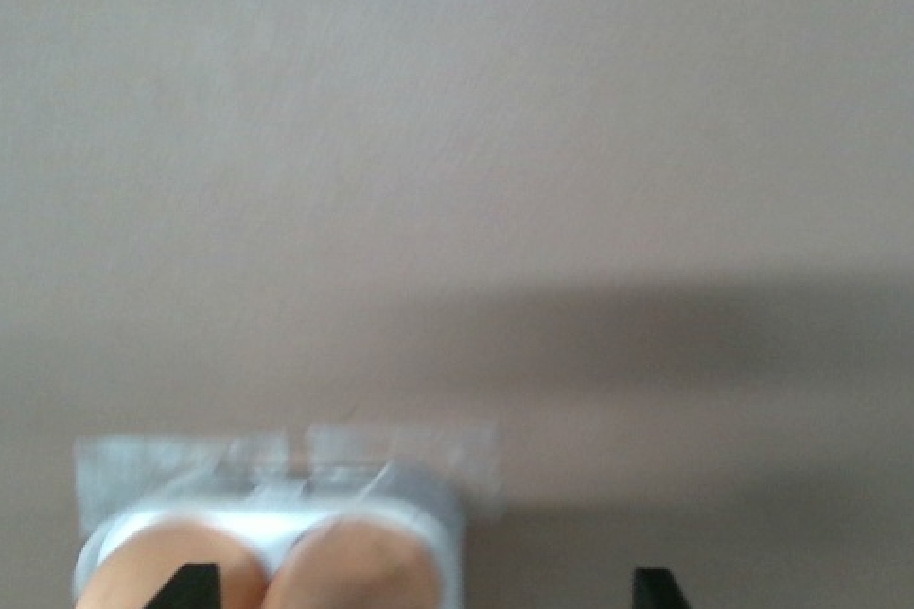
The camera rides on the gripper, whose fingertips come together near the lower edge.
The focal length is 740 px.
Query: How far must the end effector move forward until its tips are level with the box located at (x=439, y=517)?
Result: ~3.4 cm.
